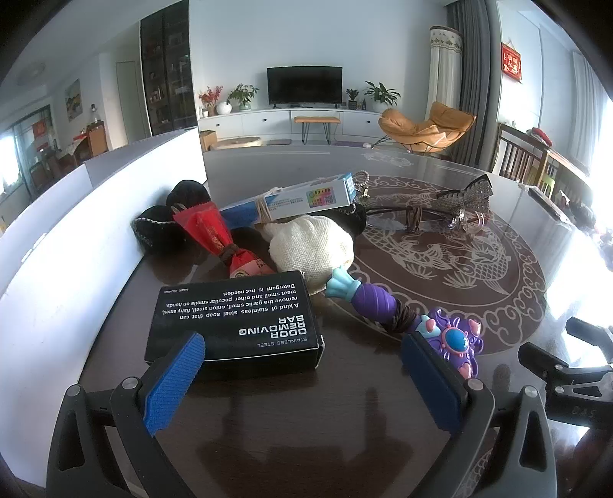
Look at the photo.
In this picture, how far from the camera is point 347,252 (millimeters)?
202
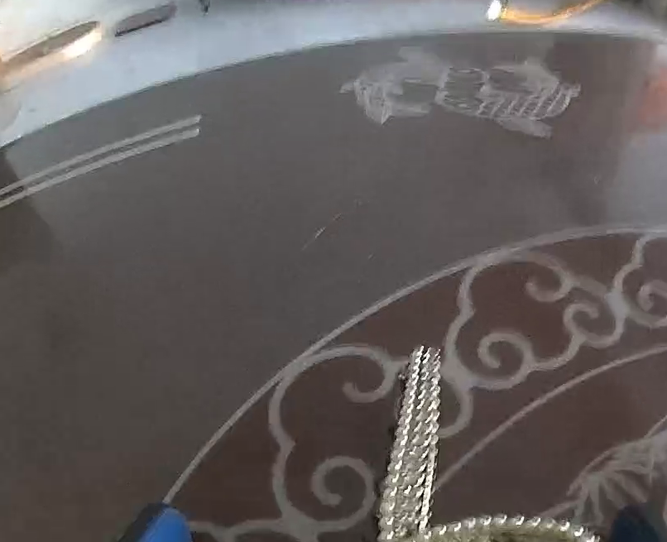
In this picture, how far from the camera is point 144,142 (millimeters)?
247
